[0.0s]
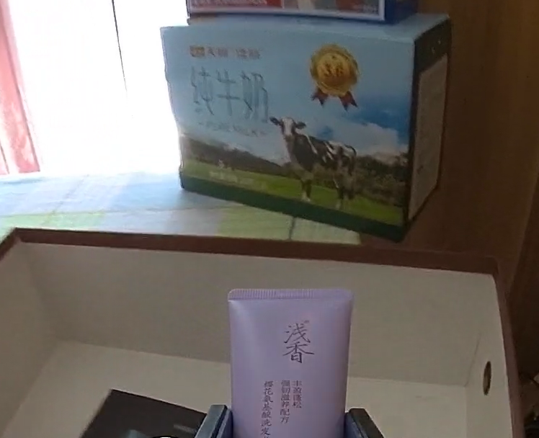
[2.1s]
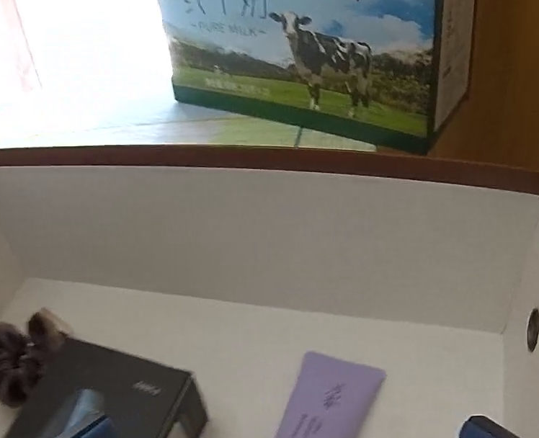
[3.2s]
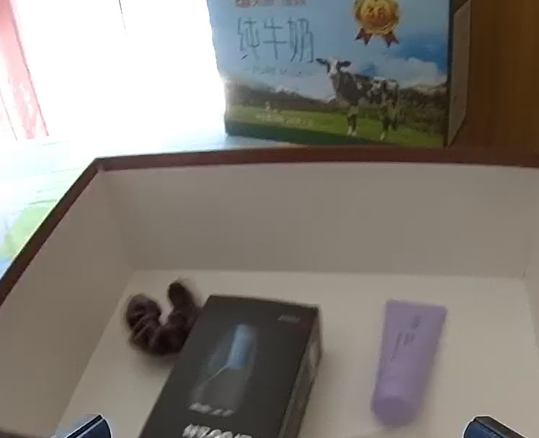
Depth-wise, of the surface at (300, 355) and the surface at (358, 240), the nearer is the surface at (300, 355).
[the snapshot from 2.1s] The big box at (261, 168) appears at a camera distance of 256 mm.
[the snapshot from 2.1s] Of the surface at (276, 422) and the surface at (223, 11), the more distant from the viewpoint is the surface at (223, 11).
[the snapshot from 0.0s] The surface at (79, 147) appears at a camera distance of 1705 mm.
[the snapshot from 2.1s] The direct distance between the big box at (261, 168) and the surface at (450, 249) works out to 101 mm.
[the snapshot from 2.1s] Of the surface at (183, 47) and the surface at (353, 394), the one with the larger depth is the surface at (183, 47).
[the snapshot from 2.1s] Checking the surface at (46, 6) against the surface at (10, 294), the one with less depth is the surface at (10, 294).
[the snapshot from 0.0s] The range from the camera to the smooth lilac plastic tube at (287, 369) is 117 mm.
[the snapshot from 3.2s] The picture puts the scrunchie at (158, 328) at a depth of 362 mm.
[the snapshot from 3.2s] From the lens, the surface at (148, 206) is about 423 mm away.
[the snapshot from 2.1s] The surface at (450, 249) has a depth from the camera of 257 mm.
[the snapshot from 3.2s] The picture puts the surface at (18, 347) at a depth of 303 mm.
